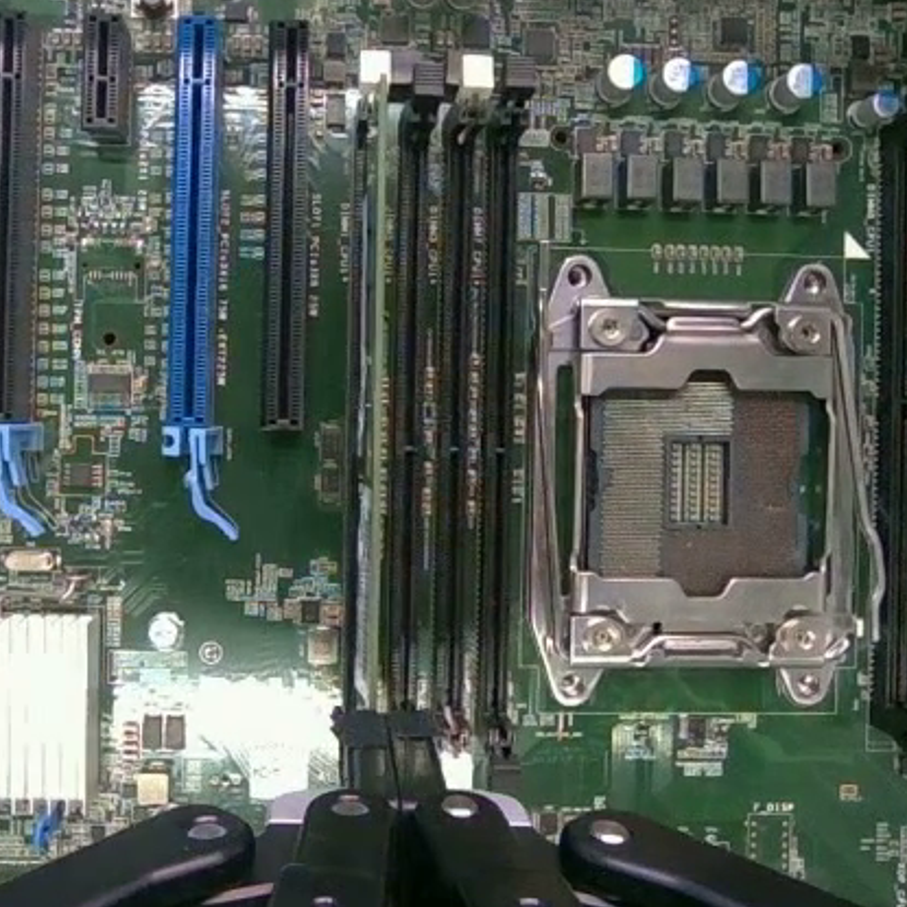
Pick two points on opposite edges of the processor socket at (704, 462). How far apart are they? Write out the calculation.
True size ≈ 8.4 cm
Edge pixels: (704, 302), (704, 665)
Size in the image = 665 - 302 = 363 px
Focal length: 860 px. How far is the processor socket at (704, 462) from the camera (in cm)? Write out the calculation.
Depth = focal length * true size / size in the image = 860 * 8.4 / 363 = 19.9 cm
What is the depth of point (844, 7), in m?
0.205
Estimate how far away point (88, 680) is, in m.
0.189
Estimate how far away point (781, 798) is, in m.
0.203
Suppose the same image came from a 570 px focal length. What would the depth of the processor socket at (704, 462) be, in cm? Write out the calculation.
Depth = focal length * true size / size in the image = 570 * 8.4 / 363 = 13.2 cm
